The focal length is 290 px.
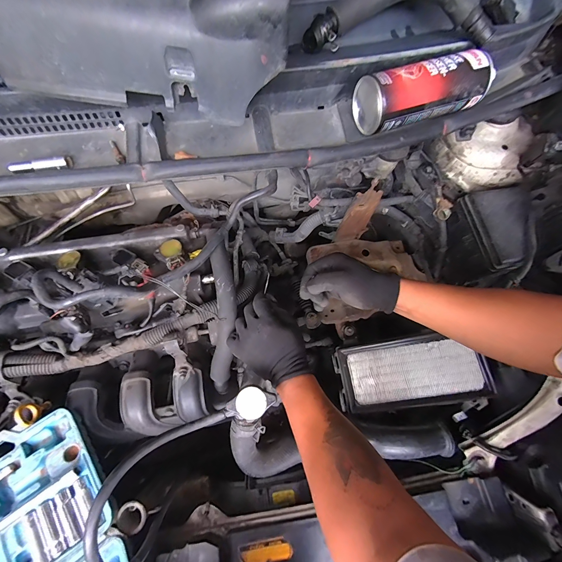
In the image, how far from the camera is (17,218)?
0.72 m

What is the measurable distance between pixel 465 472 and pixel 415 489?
9.3 centimetres

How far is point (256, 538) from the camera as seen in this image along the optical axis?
15.99 inches

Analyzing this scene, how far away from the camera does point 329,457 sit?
28.9 cm

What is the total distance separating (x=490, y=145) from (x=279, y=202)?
1.576ft

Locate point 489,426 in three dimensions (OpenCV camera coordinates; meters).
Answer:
(0.353, 0.246, 0.486)

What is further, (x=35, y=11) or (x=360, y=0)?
(x=360, y=0)

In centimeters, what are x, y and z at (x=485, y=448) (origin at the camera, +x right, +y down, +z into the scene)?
(32.6, 26.8, 45.7)

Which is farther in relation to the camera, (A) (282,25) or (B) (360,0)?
(B) (360,0)

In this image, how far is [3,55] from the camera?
281 mm

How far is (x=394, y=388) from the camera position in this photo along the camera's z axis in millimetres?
543

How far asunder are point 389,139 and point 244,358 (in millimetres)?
357

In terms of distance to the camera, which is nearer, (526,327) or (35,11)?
(35,11)

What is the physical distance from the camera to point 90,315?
48.8cm

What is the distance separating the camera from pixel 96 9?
0.833 feet

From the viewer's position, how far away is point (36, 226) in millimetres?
756

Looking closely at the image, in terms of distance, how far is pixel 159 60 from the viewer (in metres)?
0.28

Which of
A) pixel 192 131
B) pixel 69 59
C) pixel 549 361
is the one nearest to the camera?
pixel 69 59

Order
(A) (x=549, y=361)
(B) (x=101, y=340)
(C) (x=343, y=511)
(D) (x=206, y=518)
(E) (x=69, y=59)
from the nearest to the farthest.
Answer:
(C) (x=343, y=511) < (E) (x=69, y=59) < (A) (x=549, y=361) < (D) (x=206, y=518) < (B) (x=101, y=340)

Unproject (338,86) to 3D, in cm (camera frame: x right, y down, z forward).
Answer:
(7.5, -25.6, 37.8)

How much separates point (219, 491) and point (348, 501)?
34.0cm

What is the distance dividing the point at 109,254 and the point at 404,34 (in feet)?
1.88

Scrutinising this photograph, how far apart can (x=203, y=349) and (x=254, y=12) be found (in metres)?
0.47
